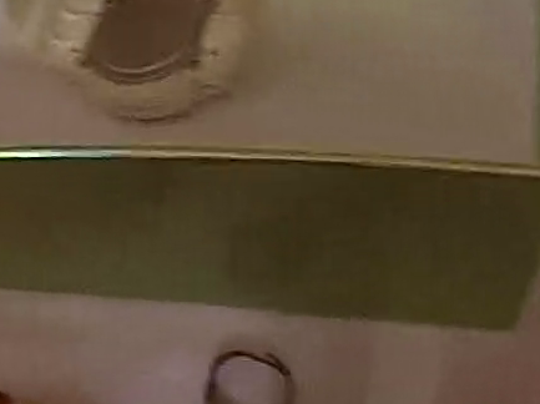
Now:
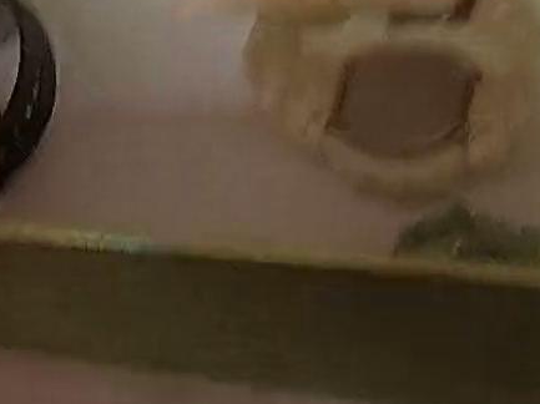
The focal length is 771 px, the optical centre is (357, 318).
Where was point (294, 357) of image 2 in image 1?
[30, 253]
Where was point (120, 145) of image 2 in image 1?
out of view
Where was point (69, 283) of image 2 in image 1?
out of view
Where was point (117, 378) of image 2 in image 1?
out of view
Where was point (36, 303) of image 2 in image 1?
out of view
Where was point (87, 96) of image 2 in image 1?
out of view
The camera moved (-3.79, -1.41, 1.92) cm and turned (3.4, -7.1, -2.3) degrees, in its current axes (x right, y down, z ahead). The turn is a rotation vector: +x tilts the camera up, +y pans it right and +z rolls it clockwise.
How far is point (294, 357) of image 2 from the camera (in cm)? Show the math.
Same point in image 1: (30, 253)
Lens distortion: too large to triangulate
Depth by eye ~ 14.1 cm
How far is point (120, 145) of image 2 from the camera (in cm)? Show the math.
Same point in image 1: out of view, so can't triangulate
Depth by eye ~ 20.4 cm
